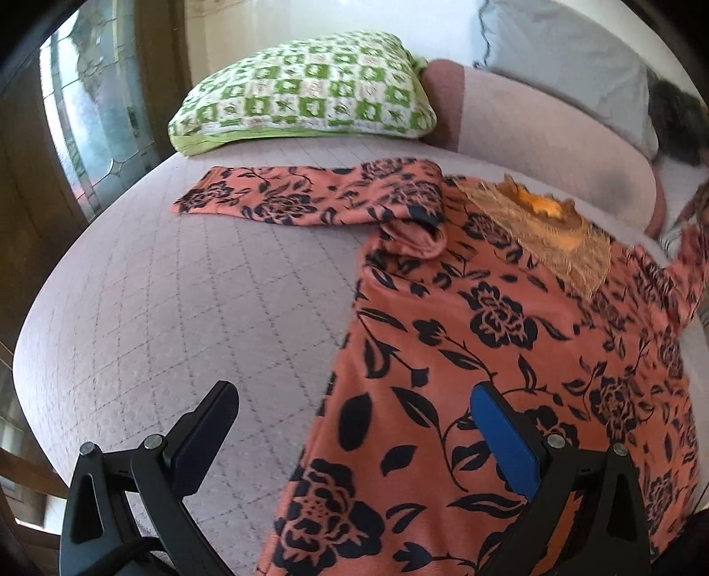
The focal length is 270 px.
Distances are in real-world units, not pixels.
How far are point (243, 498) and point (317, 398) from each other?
0.250 ft

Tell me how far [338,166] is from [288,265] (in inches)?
8.46

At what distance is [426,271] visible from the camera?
0.223 m

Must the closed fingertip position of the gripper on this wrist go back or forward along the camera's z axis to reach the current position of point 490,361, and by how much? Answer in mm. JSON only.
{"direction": "forward", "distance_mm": 34}

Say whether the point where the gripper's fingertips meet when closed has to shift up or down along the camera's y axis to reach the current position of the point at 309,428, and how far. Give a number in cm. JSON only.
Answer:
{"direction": "down", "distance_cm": 3.7}

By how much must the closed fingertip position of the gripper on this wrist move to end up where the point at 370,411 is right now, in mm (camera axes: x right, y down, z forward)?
(9, 24, 9)

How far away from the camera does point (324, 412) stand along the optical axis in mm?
138

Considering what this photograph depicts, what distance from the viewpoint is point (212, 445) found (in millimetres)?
78

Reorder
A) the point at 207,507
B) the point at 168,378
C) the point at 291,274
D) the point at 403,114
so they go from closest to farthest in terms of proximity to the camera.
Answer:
the point at 207,507
the point at 168,378
the point at 291,274
the point at 403,114

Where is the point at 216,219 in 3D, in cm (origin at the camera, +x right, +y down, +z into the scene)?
(-15.5, -9.4, 27.2)

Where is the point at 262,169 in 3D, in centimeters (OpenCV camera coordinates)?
(-13.1, -19.2, 34.6)

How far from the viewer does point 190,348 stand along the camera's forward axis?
6.71 inches

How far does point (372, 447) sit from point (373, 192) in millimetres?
236

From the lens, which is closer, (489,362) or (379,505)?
(379,505)

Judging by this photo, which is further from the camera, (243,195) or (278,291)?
(243,195)

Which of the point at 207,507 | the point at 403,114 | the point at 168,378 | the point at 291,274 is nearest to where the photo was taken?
the point at 207,507

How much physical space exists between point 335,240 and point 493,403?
194mm

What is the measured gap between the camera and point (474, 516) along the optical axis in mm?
103

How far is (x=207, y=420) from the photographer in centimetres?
7.7

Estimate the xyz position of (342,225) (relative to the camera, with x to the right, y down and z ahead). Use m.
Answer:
(-0.011, -0.076, 0.264)

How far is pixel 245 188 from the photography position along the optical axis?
1.008ft

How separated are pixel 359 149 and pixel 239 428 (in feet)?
1.438

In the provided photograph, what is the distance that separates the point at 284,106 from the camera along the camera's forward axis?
0.372m

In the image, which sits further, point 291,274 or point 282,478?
point 291,274

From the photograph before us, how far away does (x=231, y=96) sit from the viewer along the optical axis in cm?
35.0

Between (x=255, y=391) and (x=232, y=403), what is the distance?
0.198 feet

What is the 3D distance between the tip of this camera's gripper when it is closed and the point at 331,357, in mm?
45
